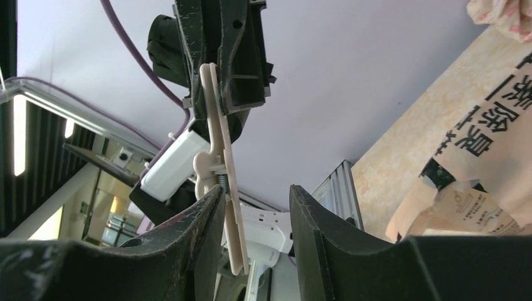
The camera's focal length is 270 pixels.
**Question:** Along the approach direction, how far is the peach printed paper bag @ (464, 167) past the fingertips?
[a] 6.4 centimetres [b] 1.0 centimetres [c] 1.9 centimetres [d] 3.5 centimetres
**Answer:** a

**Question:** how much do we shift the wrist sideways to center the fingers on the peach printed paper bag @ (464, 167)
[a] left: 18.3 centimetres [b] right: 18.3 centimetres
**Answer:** b

